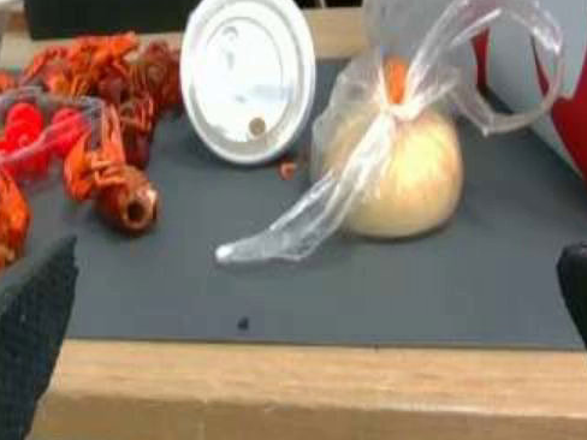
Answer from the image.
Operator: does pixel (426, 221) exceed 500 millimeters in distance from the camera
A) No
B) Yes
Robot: A
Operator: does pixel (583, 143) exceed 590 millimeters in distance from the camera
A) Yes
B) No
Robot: B
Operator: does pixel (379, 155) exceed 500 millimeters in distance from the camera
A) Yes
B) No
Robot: B
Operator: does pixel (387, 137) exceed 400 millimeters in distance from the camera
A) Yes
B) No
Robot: B
